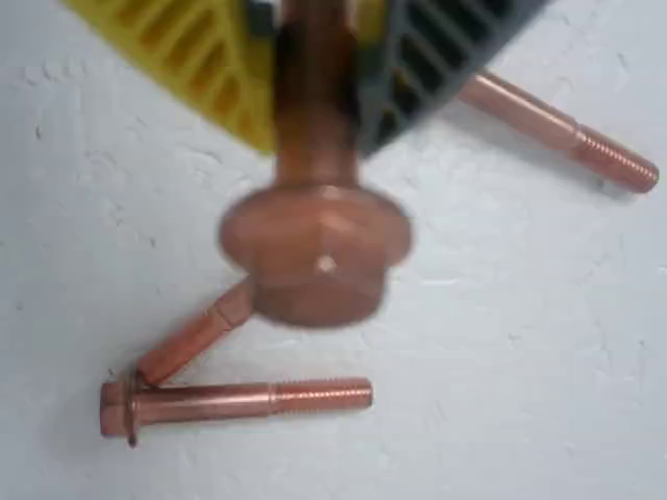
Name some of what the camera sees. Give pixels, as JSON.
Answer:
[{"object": "copper bolt", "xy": [312, 246]}]

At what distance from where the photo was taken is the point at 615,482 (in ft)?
0.671
